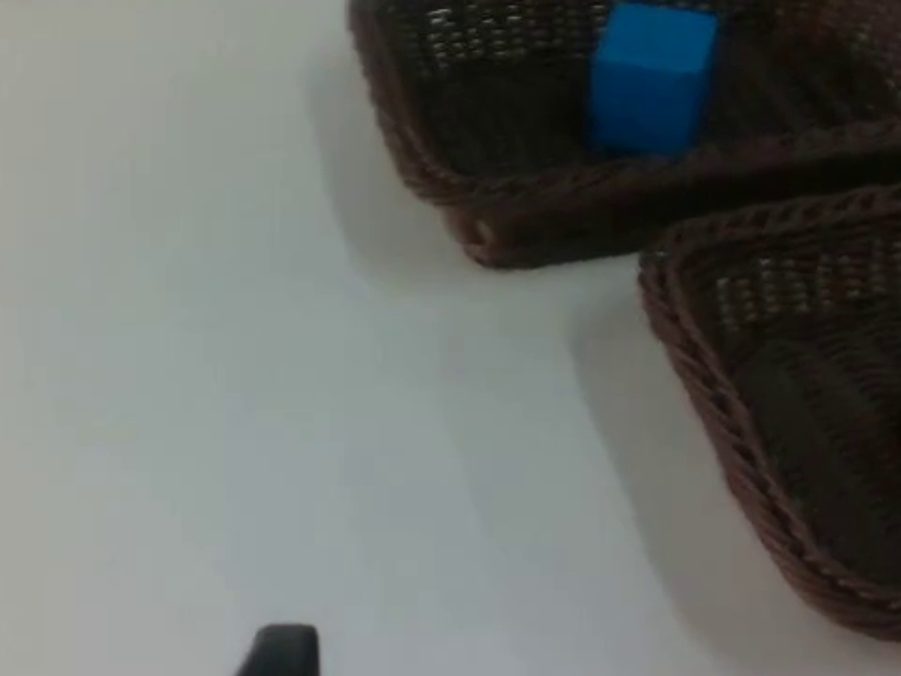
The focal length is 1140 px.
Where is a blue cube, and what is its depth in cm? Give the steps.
Pixel: (652, 64)
Edges: (592, 71), (708, 88)
Span in the image = sqrt((708 - 592)^2 + (88 - 71)^2) = 117 px
Actual span ≈ 5.4 cm
Depth = focal length * actual span / span in the image = 1140 * 5.4 / 117 = 52.6 cm
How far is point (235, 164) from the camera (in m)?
0.614
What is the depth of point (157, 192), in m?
0.603
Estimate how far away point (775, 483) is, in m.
0.393
